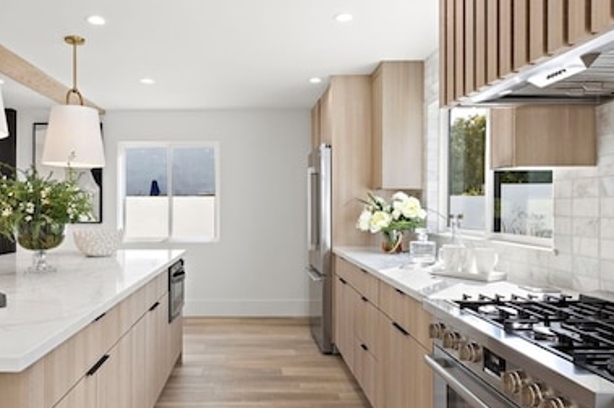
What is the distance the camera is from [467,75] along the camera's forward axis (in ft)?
6.97

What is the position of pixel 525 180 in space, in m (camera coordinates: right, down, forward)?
(1.14, -0.12, 2.94)

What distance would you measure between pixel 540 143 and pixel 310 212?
3.20 metres

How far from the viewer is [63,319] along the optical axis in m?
1.51

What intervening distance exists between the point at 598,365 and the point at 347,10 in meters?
2.57

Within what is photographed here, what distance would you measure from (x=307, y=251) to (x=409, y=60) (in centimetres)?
264

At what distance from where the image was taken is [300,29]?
140 inches

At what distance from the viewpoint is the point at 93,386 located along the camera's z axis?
1.75 meters

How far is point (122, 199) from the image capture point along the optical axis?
6.18 meters

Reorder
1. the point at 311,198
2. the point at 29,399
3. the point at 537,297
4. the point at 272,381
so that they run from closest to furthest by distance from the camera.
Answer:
the point at 29,399 < the point at 537,297 < the point at 272,381 < the point at 311,198

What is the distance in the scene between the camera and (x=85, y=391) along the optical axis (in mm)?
1660

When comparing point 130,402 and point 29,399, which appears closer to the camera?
point 29,399

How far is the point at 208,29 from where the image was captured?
3519mm

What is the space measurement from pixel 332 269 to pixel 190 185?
2.51 metres

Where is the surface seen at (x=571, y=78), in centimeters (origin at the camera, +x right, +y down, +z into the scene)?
(86, -41, 186)

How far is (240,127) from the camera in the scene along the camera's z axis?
6.30m

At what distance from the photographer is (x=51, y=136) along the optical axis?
308 centimetres

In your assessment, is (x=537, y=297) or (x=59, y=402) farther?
(x=537, y=297)

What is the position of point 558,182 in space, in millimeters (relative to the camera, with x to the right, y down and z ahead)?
(1105, -94, 2489)

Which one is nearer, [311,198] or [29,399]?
[29,399]

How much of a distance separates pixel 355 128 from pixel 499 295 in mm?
2803

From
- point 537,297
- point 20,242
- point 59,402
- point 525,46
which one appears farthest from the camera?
point 20,242

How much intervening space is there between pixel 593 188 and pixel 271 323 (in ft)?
13.7
